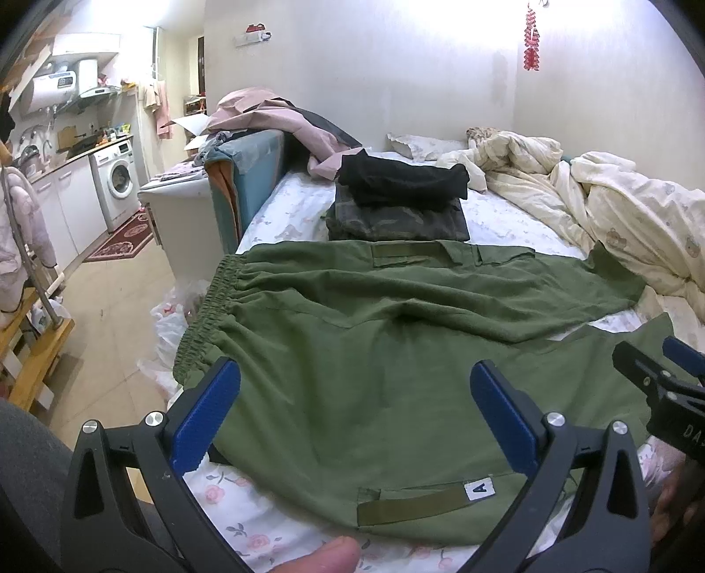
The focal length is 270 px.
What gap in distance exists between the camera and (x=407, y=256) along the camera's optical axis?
46.1cm

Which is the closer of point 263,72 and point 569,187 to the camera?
point 569,187

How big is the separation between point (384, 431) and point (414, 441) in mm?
30

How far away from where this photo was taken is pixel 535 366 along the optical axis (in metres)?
0.28

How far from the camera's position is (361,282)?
365 mm

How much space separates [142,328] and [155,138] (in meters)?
2.23

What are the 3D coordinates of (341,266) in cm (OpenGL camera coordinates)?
(-2.0, 3.0, -43.0)

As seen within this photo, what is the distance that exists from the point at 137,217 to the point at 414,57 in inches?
97.29

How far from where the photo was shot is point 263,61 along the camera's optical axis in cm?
105.2

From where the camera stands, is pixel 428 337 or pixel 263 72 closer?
pixel 428 337

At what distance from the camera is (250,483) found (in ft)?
0.55

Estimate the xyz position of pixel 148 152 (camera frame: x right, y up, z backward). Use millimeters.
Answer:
(-1995, 1280, -1825)

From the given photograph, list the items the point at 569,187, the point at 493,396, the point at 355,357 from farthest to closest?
the point at 569,187 > the point at 355,357 > the point at 493,396

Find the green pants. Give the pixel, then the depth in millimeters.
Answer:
[375, 353], 289 millimeters

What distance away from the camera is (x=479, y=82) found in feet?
3.85

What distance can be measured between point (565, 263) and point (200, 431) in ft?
2.20

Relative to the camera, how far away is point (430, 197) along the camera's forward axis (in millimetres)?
489

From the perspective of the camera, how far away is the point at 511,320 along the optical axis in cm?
35.1
